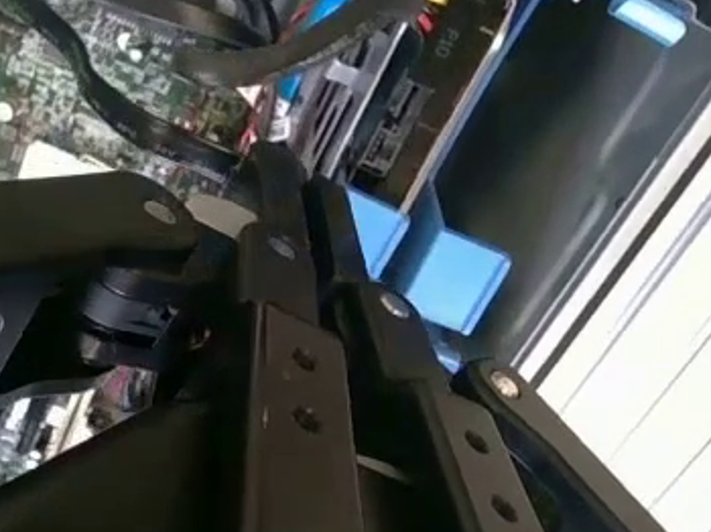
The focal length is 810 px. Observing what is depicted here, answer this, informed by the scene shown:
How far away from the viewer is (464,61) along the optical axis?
20.2cm

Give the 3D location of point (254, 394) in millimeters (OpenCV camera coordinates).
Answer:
(-11, 13, 84)

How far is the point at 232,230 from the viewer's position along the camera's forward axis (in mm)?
124

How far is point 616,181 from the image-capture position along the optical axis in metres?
0.22

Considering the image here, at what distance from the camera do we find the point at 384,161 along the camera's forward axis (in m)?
0.21

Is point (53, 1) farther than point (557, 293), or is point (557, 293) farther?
point (53, 1)

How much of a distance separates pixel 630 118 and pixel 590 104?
0.081 feet

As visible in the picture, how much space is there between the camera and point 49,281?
94 millimetres

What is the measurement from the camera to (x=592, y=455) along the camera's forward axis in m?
0.12

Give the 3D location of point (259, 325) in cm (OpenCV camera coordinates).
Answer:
(-1.2, 0.7, 9.7)

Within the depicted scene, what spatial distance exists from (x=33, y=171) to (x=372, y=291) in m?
0.27

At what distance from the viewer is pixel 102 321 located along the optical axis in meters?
0.10

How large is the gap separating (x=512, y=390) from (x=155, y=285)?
0.06 meters

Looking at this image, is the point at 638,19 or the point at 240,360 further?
the point at 638,19

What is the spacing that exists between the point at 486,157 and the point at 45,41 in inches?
7.50

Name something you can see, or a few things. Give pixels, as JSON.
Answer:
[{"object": "flat black cable", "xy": [228, 63]}]

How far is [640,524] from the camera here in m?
0.10
